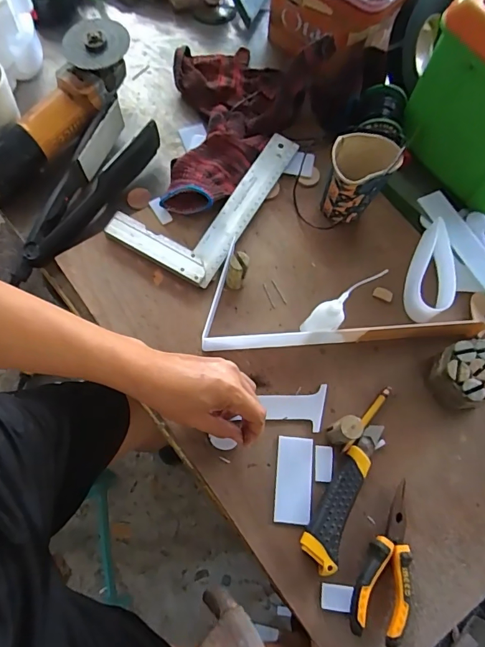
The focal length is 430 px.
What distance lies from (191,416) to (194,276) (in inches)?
7.62

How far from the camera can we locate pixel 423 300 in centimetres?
54.2

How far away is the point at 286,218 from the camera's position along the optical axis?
1.982 ft

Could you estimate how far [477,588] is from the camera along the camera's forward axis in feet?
1.468

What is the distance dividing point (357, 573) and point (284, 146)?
54.1cm

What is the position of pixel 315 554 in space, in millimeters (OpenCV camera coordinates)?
(74, 239, 429)

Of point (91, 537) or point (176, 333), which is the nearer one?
point (176, 333)

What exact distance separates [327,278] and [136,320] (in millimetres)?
250

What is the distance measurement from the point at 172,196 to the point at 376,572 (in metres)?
0.494

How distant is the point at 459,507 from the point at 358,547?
0.123m

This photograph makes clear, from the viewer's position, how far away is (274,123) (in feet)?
2.108

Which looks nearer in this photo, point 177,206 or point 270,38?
point 177,206

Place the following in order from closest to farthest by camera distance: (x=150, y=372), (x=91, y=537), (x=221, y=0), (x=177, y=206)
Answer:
(x=150, y=372), (x=177, y=206), (x=221, y=0), (x=91, y=537)

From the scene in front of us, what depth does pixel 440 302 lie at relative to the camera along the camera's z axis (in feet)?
1.751

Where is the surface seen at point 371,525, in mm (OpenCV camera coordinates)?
(139, 220, 457)

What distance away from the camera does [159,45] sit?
71.8cm

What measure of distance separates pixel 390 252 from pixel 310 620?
449 millimetres

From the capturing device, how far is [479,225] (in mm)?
620

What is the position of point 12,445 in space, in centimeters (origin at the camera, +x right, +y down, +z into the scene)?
(-26.5, 14.1, 46.3)

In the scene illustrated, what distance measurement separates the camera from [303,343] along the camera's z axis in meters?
0.526

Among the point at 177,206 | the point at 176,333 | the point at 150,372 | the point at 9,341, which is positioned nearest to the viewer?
the point at 9,341

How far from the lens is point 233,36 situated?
0.743 metres

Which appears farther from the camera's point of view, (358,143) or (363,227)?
(363,227)
